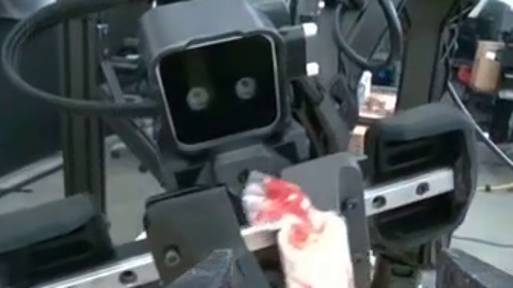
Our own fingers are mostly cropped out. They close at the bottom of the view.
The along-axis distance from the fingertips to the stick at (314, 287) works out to three centimetres.
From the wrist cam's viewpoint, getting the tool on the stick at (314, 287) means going down.
